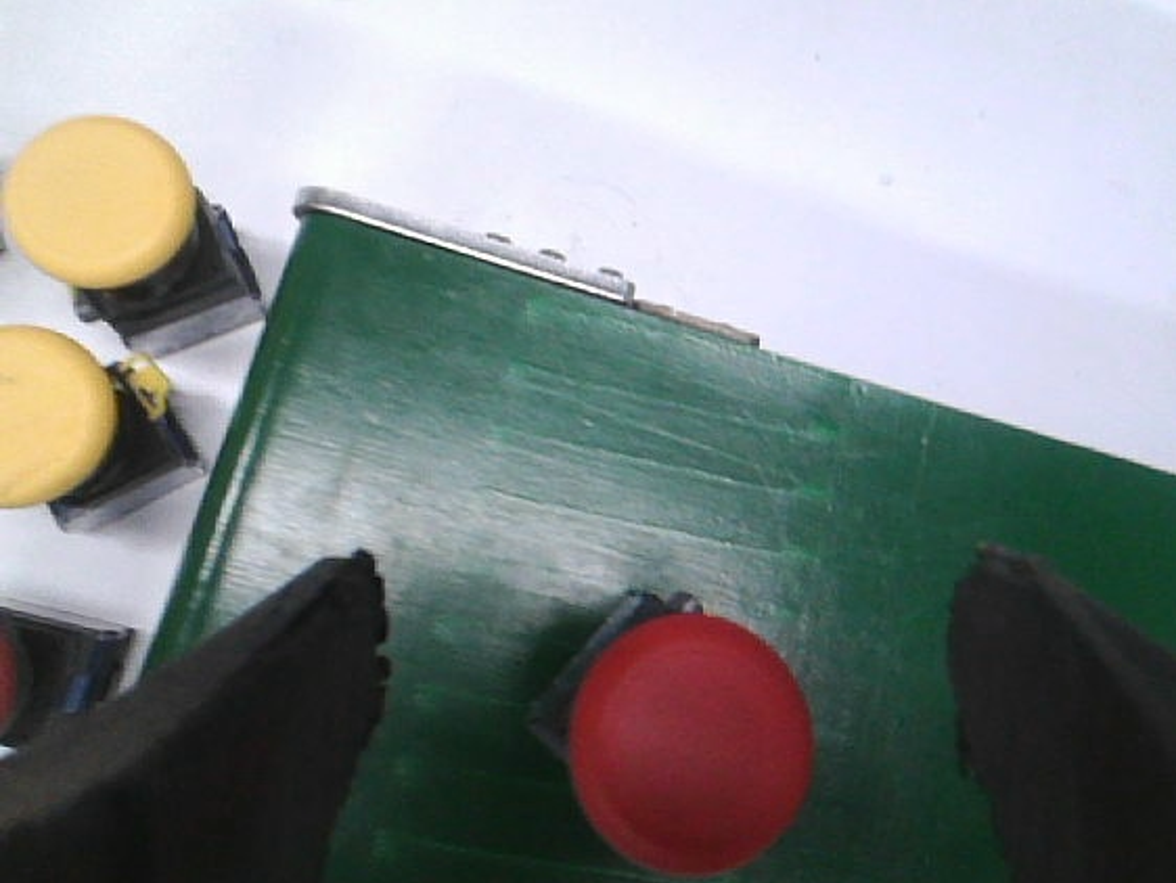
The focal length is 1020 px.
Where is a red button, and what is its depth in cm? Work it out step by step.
Location: (691, 743)
Edge pixels: (594, 827), (773, 648)
Size in pixels = √((773 - 594)² + (827 - 648)²) = 253 px
Physical size ≈ 3.9 cm
Depth = focal length × physical size / size in pixels = 1020 × 3.9 / 253 = 15.7 cm
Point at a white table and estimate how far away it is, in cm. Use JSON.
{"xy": [838, 120], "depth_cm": 34.2}
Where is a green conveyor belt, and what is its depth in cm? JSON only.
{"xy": [630, 476], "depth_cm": 23.8}
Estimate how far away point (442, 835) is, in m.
0.217
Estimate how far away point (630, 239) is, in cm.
32.2
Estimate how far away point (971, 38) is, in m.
0.357
